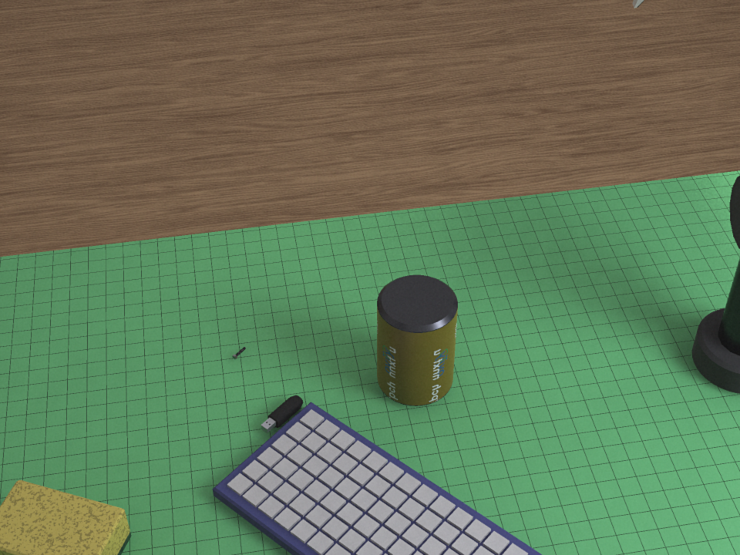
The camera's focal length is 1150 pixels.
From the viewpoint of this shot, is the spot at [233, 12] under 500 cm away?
Yes

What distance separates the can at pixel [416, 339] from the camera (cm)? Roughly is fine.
Close to 103 cm.

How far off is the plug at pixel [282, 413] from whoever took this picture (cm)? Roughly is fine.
Somewhere near 108 cm.

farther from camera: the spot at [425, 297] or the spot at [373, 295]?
The spot at [373, 295] is the more distant one.

